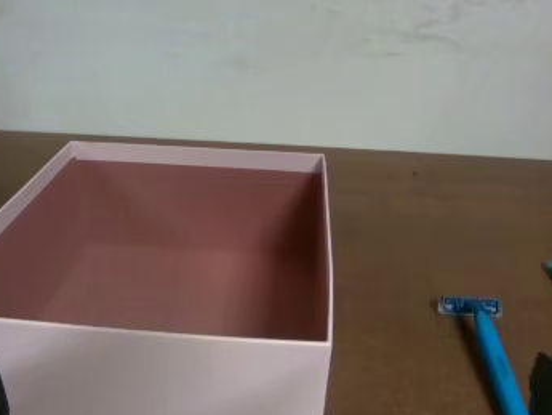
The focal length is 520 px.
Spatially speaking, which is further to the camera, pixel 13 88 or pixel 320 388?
pixel 13 88

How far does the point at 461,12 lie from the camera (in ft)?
1.79

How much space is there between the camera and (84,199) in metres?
0.40

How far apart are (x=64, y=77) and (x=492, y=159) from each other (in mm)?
517

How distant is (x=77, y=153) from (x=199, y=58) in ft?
0.82

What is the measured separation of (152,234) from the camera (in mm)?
425

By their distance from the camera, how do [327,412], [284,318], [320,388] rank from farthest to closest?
[284,318], [327,412], [320,388]

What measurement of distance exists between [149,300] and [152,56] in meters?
0.33

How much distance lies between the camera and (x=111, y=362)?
22.7cm

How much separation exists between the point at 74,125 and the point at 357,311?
0.45m

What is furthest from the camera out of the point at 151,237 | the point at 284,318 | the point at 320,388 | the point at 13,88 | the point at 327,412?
the point at 13,88

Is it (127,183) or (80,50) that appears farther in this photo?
(80,50)

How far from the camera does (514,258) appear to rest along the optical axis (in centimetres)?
44.0

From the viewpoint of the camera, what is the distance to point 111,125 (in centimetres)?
63.8

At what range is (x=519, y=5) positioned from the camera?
1.771 ft

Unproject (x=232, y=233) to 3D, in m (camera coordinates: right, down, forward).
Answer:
(-0.035, 0.021, 0.419)

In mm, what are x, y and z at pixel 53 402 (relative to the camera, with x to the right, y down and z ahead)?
(-107, 93, 245)

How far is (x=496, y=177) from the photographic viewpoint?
57.6 centimetres

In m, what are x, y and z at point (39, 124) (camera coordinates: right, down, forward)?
(-0.300, -0.105, 0.642)

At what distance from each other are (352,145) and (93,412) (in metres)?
0.46

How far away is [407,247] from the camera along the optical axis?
0.45 metres

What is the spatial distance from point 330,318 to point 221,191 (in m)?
0.19

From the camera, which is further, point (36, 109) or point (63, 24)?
point (36, 109)
